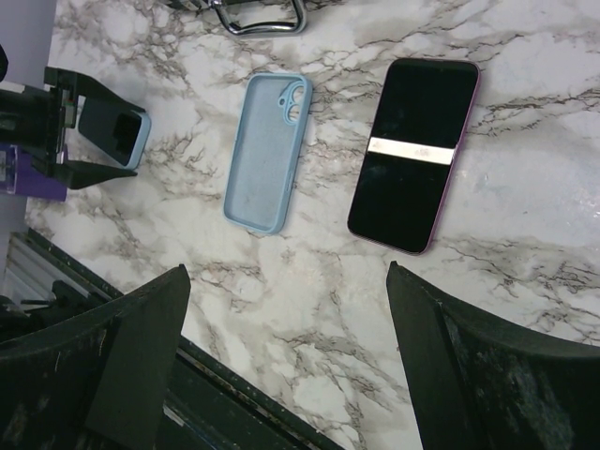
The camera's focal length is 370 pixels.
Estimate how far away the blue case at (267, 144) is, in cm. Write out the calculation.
Actual size ≈ 15.2 cm
Edges: (249, 228), (283, 74)
Apparent size = √((283 - 249)² + (228 - 74)²) = 158 px
Depth = focal length × actual size / apparent size = 370 × 15.2 / 158 = 35.6 cm
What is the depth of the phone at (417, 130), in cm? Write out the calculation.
Actual size ≈ 14.4 cm
Edges: (385, 245), (437, 60)
Apparent size = √((437 - 385)² + (245 - 60)²) = 192 px
Depth = focal length × actual size / apparent size = 370 × 14.4 / 192 = 27.8 cm
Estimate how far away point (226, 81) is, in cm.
39.5
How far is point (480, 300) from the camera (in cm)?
26.3
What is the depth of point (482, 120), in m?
0.26
